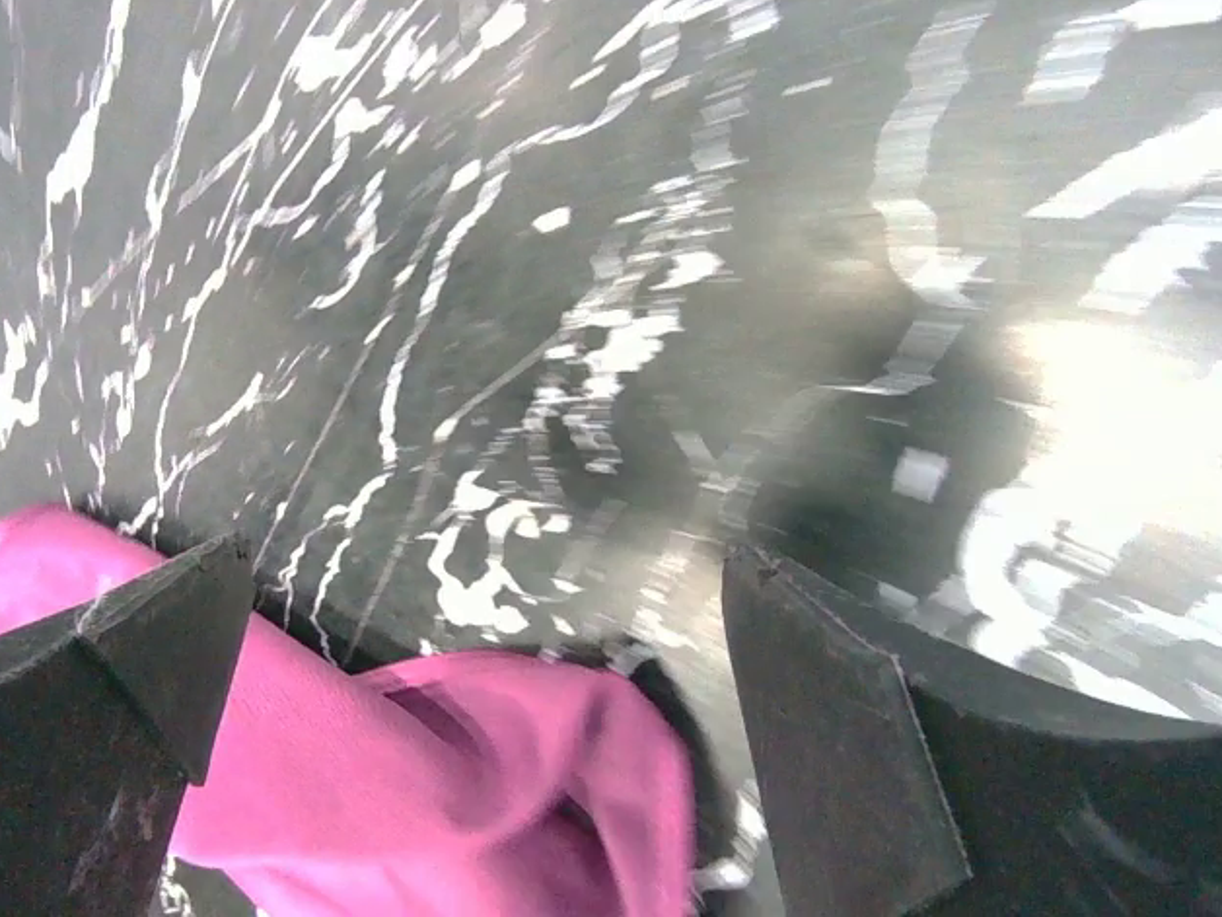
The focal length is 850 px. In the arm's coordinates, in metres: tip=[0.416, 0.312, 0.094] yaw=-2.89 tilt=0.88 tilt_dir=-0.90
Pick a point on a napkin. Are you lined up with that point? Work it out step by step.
Napkin: at (438, 762)
Going straight down, the gripper lands at: (610, 506)
Error right in the picture ≈ -0.037 m
Error up in the picture ≈ -0.064 m
Picture right, in the arm's axes = (cos(yaw), sin(yaw)) = (cos(-2.89), sin(-2.89)) = (-0.969, -0.249)
Picture up, in the arm's axes = (-sin(yaw), cos(yaw)) = (0.249, -0.969)
Move = error right × picture right + error up × picture up = -0.037 × (-0.969, -0.249) + (-0.064) × (0.249, -0.969) = (0.020, 0.071) m
Target = tip + move = (0.416, 0.312) + (0.020, 0.071) = (0.436, 0.383) m
Length of the move = √(0.020² + 0.071²) = 0.074 m
Lined up (within 0.02 m)? 0.074 ≥ 0.02, so no
